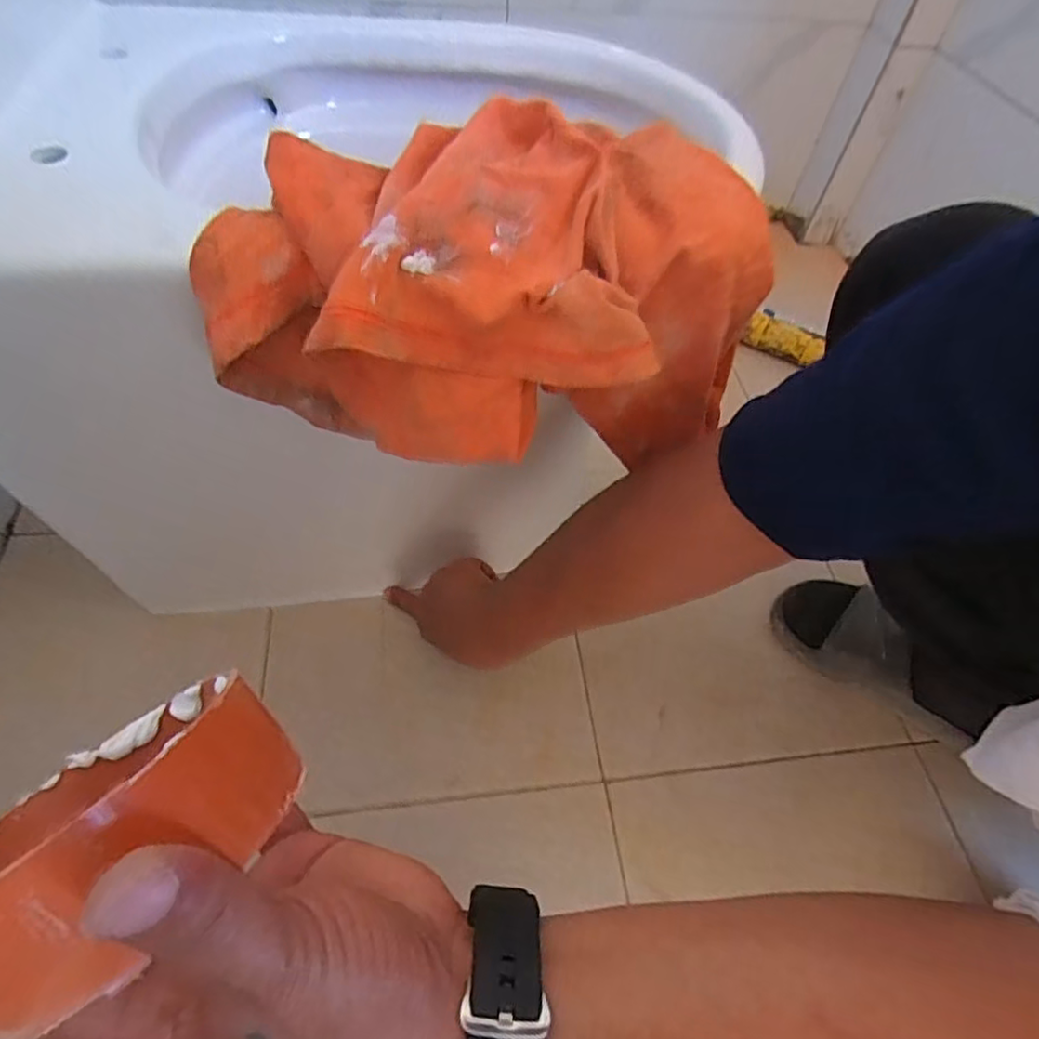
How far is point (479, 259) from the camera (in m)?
0.268
